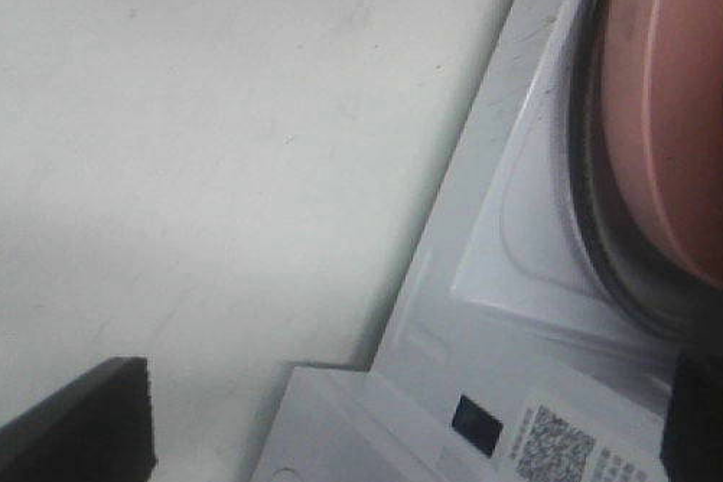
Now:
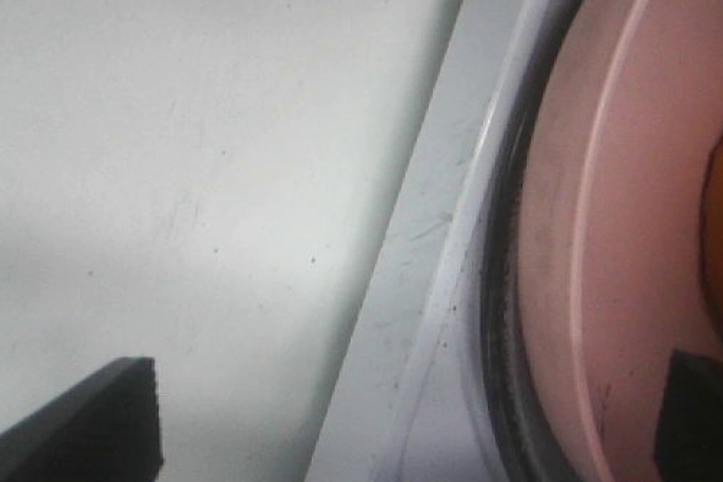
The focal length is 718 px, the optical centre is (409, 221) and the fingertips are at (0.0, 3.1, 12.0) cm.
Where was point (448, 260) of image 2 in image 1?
[549, 51]
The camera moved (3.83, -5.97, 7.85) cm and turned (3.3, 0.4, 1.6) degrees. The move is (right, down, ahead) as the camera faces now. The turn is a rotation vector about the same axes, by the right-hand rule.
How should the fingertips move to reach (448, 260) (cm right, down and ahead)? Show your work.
Match in image 1: (549, 51)
Lens distortion: small
Corrected for the turn = (549, 51) rotated by (-3.3, -0.4, -1.6) degrees = (538, 91)
Shift in y = 91 - 260 = -169 px
Pixels from centre = 91 - 221 = -130 px
Depth = (focal length * move down - pixels from centre * move ahead) / shift = (718 * (-5.97) - (-130) * 7.85) / (-169) = (-4286.46 - (-1020.5)) / (-169) = -3265.96 / (-169) = 19.3 cm
Right of the camera = (x - centre x) * depth / focal length = (448 - 409) * 19.3 / 718 = 1.0 cm
Down from the camera = (y - centre y) * depth / focal length = (260 - 221) * 19.3 / 718 = 1.0 cm
From the fingertips = (right, down, depth) - fingertips = (1.0, 1.0, 19.3) - (0.0, 3.1, 12.0) = (1.0, -2.1, 7.3) cm
Between the fingers? no
